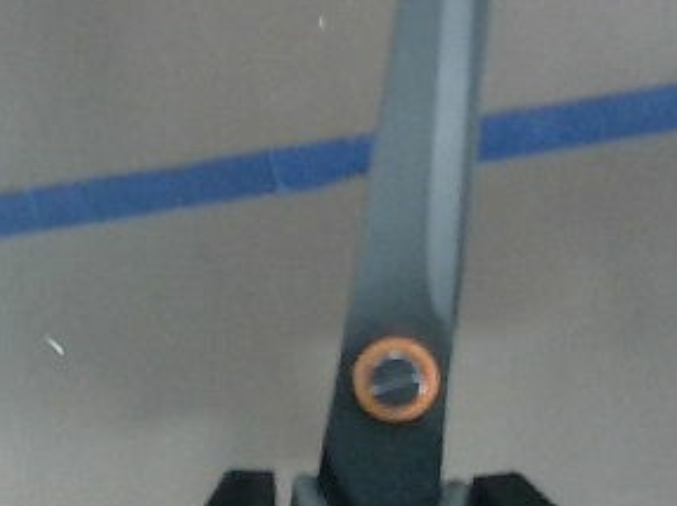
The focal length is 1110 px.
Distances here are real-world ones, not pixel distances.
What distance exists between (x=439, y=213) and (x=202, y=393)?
121 millimetres

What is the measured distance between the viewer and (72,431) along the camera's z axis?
255 millimetres

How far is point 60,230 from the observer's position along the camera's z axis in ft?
0.806

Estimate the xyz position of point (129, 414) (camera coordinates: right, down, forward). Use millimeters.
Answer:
(-48, 37, 253)

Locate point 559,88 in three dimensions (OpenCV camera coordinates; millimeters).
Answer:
(47, -35, 237)

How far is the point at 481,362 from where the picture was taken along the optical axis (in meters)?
0.249

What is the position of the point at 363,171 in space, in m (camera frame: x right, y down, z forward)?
(0.005, -0.018, 0.241)

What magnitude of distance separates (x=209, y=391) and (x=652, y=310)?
0.329 ft

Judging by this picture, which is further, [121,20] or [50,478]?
[50,478]

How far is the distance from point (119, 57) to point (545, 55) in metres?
0.091

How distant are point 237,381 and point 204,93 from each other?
65mm

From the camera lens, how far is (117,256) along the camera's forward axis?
246 millimetres

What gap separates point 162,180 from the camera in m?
0.243

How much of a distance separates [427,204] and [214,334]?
4.49 inches

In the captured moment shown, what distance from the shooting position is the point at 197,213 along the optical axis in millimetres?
244

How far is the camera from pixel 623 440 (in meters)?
0.251

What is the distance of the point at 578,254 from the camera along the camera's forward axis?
24.4 cm

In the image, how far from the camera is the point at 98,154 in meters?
0.242

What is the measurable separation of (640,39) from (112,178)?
117 millimetres
